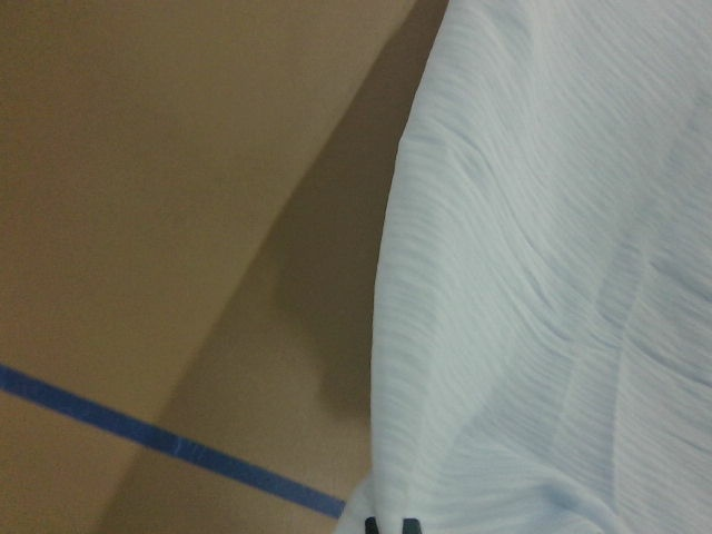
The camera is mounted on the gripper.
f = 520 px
the spot at pixel [63, 442] observed depth:
216 millimeters
the spot at pixel [8, 388] observed depth:
208 millimeters
farther target (the spot at pixel [352, 471], the spot at pixel [82, 391]):
The spot at pixel [352, 471]
